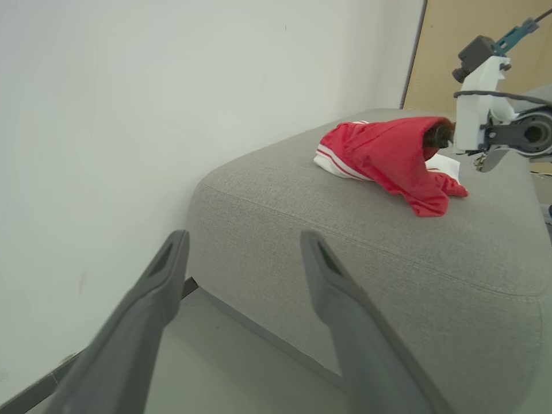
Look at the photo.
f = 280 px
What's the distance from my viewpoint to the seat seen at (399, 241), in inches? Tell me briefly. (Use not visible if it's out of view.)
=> About 13.5 in from the camera.
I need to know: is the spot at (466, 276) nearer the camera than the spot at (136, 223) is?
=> Yes.
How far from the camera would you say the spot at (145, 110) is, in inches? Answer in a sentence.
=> I'd say 17.1 in.
